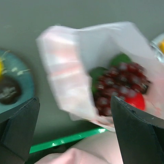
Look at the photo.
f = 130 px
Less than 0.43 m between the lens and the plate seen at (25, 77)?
yes
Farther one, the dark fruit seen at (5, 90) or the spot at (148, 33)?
spot at (148, 33)
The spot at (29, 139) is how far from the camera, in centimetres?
11.4
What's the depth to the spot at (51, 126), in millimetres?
329
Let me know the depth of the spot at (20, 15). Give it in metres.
0.360
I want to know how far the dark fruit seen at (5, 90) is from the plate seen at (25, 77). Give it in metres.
0.064
